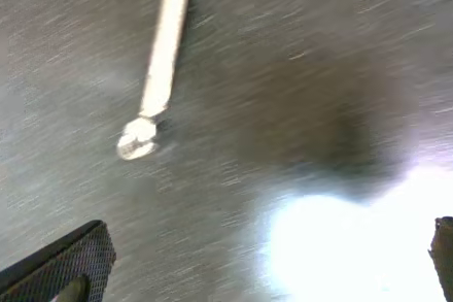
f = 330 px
Tell me whether the polished metal wrench at (137, 145) is left or right of the end effector. left
